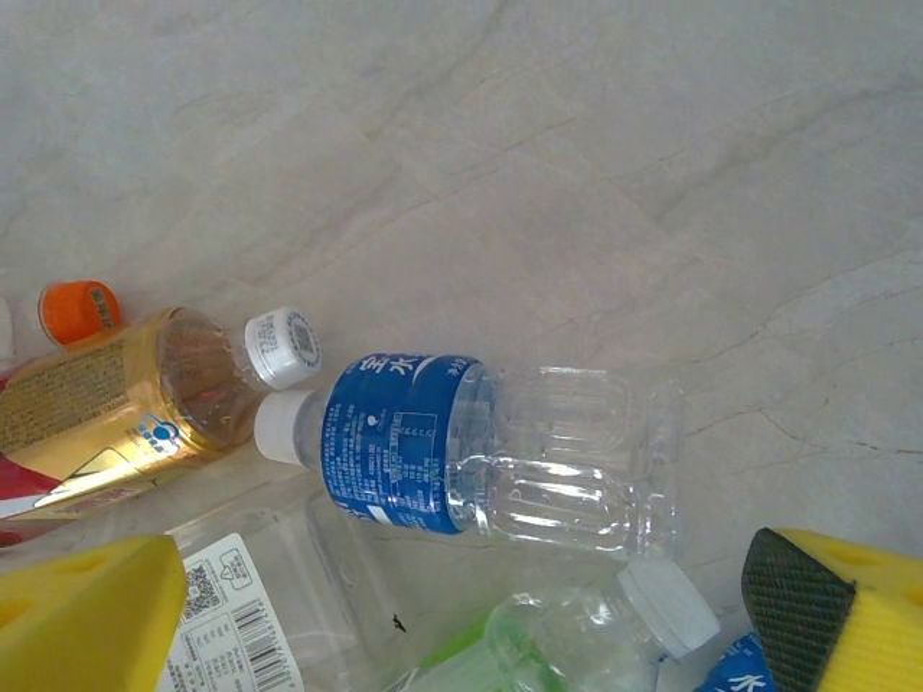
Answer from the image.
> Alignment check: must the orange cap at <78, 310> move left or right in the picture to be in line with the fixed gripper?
Right
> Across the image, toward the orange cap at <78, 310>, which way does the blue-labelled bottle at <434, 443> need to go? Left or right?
Left
